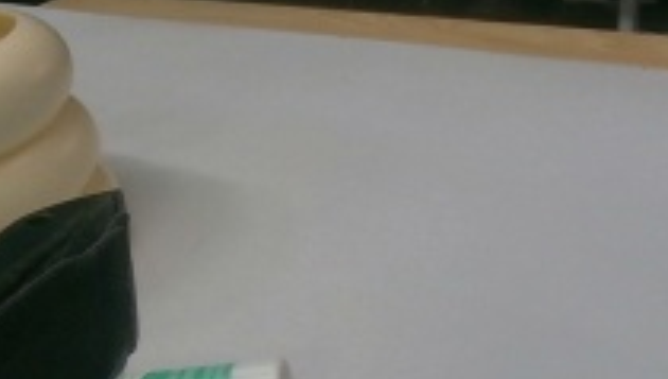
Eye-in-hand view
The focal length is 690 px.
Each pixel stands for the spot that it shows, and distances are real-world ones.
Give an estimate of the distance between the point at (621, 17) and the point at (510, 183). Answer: 1521 mm
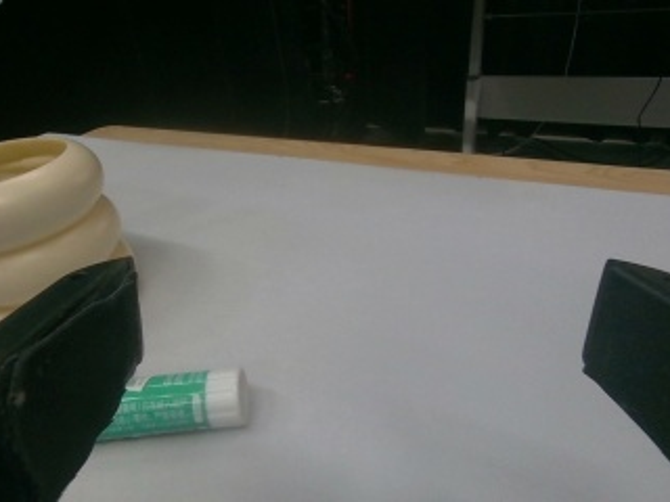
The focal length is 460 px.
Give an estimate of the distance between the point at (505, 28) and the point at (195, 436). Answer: 1718 mm
